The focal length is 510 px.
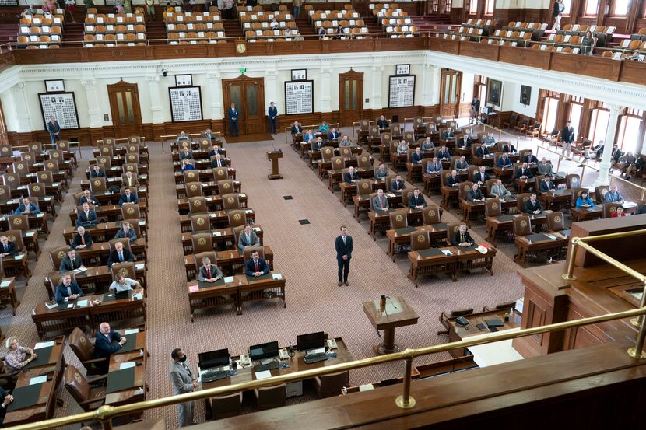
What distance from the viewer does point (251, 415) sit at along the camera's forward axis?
280cm

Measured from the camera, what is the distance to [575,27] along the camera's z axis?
19.9 meters

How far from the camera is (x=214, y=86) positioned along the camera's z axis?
23328 mm

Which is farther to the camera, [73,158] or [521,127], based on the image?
[521,127]

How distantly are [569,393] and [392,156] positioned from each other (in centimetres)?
1569

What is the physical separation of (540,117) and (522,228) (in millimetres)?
12842

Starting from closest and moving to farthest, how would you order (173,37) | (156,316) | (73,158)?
(156,316)
(73,158)
(173,37)

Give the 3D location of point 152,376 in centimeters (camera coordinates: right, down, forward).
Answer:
(-274, 259, 823)

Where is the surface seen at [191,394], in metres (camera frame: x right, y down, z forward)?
(-0.65, 0.89, 2.54)

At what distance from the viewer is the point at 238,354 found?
28.2ft

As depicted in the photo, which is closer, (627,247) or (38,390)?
(627,247)

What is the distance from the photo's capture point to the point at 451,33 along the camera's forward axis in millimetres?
24797

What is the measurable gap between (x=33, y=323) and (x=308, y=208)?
307 inches

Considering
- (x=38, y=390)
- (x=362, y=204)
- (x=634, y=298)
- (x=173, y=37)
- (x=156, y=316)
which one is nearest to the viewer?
(x=634, y=298)

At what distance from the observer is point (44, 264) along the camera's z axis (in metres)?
12.0

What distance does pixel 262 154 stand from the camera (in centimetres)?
2109

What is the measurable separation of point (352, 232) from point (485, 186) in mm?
4310

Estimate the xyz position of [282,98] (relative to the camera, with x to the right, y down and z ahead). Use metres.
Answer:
(-1.92, -5.58, 24.56)

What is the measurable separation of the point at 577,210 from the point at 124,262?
10.9m

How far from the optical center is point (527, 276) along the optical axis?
14.8 ft

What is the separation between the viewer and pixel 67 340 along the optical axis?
30.1ft

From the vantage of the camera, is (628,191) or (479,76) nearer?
(628,191)

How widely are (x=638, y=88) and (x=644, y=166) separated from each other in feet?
16.2
